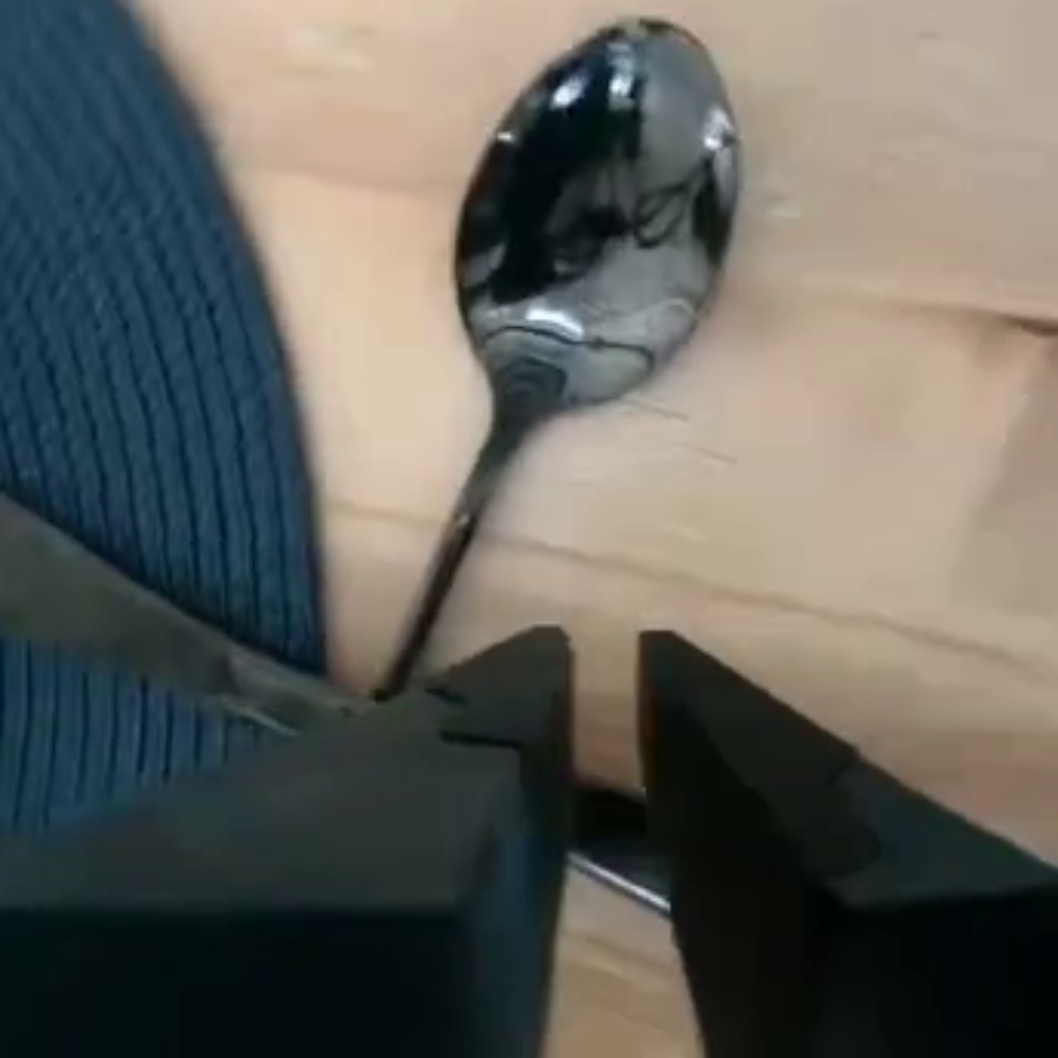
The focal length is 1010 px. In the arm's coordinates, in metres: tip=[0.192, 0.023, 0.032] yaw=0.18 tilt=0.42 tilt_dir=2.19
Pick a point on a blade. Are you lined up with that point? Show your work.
Blade: pixel (66, 592)
Where the gripper would land: (640, 636)
Gap right in the picture: about -0.091 m
Gap up in the picture: about 0.005 m
Picture right, in the arm's axes = (cos(yaw), sin(yaw)) = (cos(0.18), sin(0.18)) = (0.984, 0.179)
Picture up, in the arm's axes = (-sin(yaw), cos(yaw)) = (-0.179, 0.984)
Move = gap right * picture right + gap up * picture up = -0.091 * (0.984, 0.179) + 0.005 * (-0.179, 0.984) = (-0.090, -0.011) m
New position = tip + move = (0.192, 0.023) + (-0.090, -0.011) = (0.102, 0.012) m
Distance to move = sqrt((-0.090)^2 + (-0.011)^2) = 0.091 m
Lined up (within 0.02 m)? 0.091 >= 0.02, so no
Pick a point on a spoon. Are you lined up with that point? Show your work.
Spoon: pixel (595, 152)
Where the gripper would land: (640, 636)
Gap right in the picture: about -0.006 m
Gap up in the picture: about 0.070 m
Picture right, in the arm's axes = (cos(yaw), sin(yaw)) = (cos(0.18), sin(0.18)) = (0.984, 0.179)
Picture up, in the arm's axes = (-sin(yaw), cos(yaw)) = (-0.179, 0.984)
Move = gap right * picture right + gap up * picture up = -0.006 * (0.984, 0.179) + 0.070 * (-0.179, 0.984) = (-0.018, 0.068) m
New position = tip + move = (0.192, 0.023) + (-0.018, 0.068) = (0.174, 0.091) m
Distance to move = sqrt((-0.018)^2 + 0.068^2) = 0.070 m
Lined up (within 0.02 m)? 0.070 >= 0.02, so no
